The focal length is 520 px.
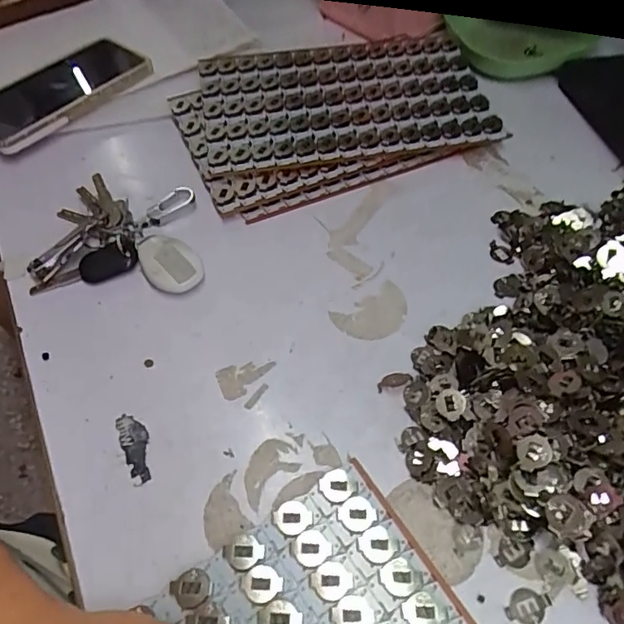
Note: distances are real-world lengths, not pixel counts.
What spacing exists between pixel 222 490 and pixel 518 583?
0.163 metres

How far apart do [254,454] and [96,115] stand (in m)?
0.343

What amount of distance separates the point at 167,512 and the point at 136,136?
352mm

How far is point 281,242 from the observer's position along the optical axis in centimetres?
39.1

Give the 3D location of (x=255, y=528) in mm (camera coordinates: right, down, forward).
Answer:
(-30, 116, 277)

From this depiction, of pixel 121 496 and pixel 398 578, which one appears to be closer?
pixel 398 578

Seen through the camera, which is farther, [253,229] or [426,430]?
[253,229]

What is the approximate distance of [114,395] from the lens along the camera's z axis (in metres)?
0.329

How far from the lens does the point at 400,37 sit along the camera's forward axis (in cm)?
49.7

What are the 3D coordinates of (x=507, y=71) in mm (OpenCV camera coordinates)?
(176, -216, 465)

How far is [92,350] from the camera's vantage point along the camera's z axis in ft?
1.140

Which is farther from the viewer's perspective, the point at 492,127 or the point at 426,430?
the point at 492,127

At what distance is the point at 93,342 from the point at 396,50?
1.216ft

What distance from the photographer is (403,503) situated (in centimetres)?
28.6

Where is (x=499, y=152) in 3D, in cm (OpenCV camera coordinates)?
(15.8, -13.4, 43.4)

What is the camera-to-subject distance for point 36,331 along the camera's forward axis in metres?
0.355

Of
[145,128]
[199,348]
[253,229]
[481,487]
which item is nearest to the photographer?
[481,487]

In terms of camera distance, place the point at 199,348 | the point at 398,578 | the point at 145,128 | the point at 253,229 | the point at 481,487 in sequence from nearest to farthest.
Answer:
the point at 398,578 < the point at 481,487 < the point at 199,348 < the point at 253,229 < the point at 145,128

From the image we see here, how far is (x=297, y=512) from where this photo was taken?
27.8 centimetres

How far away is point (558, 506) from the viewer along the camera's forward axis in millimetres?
259

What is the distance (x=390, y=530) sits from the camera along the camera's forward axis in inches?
10.70

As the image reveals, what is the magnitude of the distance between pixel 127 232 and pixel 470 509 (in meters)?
0.304

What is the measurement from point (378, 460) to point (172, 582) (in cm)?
12.6
